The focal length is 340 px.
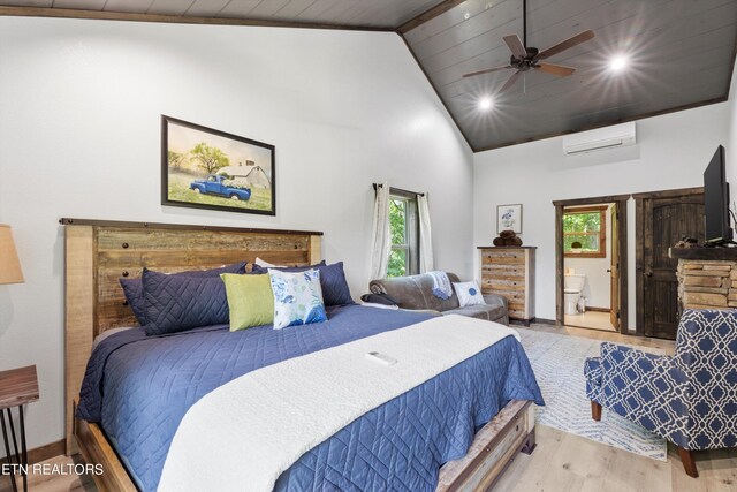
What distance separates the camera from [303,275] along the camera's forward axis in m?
2.36

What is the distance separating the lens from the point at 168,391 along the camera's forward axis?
1.18 meters

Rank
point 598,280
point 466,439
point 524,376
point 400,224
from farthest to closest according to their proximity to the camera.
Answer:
point 598,280 → point 400,224 → point 524,376 → point 466,439

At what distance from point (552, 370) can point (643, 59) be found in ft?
12.1

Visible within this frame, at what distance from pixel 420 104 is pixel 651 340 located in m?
4.49

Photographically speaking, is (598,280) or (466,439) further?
(598,280)

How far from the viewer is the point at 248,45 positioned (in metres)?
2.94

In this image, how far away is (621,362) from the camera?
6.93 ft

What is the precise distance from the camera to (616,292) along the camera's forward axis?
5078 mm

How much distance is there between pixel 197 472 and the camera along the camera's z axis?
3.03ft

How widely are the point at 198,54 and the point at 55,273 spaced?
1.83 metres

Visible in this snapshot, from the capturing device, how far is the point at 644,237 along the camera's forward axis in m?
4.67

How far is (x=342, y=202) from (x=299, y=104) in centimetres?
106

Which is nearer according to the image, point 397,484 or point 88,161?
point 397,484

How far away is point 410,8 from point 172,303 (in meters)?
3.90

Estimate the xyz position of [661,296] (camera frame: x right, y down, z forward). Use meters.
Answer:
(3.93, 0.68, 4.56)

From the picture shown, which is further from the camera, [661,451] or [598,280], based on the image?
[598,280]

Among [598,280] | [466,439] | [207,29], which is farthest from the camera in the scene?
[598,280]

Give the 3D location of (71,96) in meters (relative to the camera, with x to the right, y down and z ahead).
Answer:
(-1.81, -0.92, 2.08)

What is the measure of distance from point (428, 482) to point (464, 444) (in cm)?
27

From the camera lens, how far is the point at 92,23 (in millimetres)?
2162

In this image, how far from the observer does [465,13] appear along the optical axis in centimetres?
385

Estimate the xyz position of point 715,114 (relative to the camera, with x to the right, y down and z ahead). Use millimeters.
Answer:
(4317, -1632, 4223)
